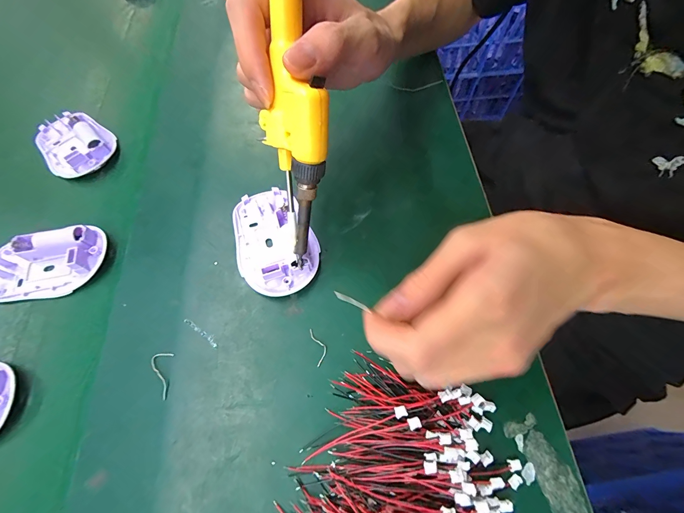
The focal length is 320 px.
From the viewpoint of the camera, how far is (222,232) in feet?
0.861

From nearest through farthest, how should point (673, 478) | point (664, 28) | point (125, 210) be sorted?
point (664, 28), point (125, 210), point (673, 478)

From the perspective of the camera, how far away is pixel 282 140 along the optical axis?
18.1cm

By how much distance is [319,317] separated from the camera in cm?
23.2

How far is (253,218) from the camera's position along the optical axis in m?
0.265

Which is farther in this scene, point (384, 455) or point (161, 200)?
point (161, 200)

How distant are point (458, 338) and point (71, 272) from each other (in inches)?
11.39

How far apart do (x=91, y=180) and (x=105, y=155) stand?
0.028 metres

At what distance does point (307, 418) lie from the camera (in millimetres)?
204

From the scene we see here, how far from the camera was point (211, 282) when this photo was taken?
0.244m

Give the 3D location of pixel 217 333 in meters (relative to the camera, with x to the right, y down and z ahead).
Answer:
(-0.090, 0.056, 0.227)

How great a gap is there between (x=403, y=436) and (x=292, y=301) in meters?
0.115

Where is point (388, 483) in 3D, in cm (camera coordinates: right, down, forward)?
(2.7, 13.1, 18.2)

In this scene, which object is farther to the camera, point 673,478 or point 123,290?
point 673,478

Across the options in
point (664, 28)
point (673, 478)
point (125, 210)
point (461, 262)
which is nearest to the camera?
point (461, 262)

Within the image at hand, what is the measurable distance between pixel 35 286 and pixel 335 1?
29.7cm

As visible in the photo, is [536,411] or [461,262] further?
[536,411]

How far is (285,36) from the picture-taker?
16.4 cm

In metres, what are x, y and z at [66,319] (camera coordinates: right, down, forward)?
(-0.209, 0.047, 0.239)

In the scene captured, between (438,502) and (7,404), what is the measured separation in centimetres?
27.7

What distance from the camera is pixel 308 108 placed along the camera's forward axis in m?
0.164

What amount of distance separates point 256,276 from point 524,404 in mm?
205

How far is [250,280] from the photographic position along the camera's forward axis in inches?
9.42
